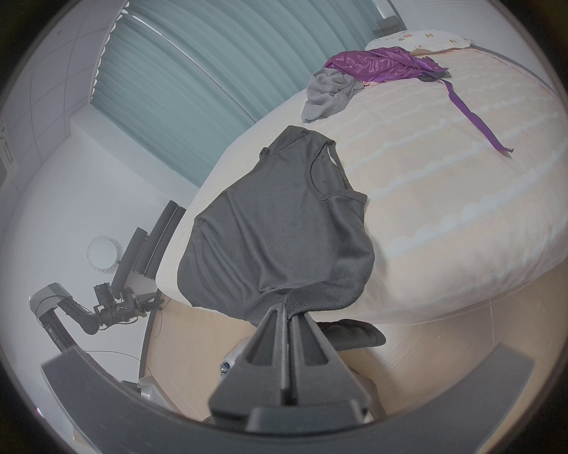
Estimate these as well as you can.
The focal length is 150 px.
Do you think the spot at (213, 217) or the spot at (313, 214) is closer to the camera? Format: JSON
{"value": "spot at (313, 214)"}

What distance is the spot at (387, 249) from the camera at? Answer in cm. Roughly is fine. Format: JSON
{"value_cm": 14}

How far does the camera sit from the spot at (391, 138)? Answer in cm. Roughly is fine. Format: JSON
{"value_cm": 20}

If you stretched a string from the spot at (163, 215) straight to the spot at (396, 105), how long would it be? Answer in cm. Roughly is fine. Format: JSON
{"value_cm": 265}

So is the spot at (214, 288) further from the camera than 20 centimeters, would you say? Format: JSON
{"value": true}

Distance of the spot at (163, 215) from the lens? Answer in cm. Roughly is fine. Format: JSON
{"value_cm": 191}

